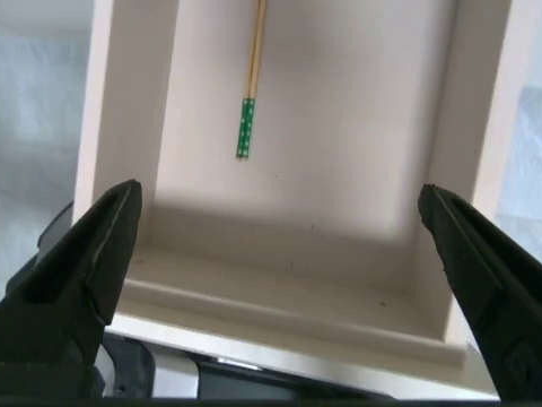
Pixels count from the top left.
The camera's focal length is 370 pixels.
Q: depth from camera for the chopsticks at [252, 68]
a. 31.4 inches
b. 5.8 inches
c. 17.9 inches
d. 10.2 inches
A: c
Q: which one closer to camera, the point at [368, 52] or the point at [384, 389]?
a. the point at [384, 389]
b. the point at [368, 52]
A: a
Q: camera to the point at [313, 55] distance pls
a. 17.6 inches
b. 69.6 inches
c. 35.0 inches
A: a
Q: Who's closer to the camera, the point at [20, 172] or the point at [293, 128]?
a. the point at [293, 128]
b. the point at [20, 172]
A: a
Q: I need the depth offset of the point at [26, 188] relative to the point at [270, 192], please.
a. 16.9 inches
b. 8.8 inches
c. 32.5 inches
d. 4.6 inches
A: a
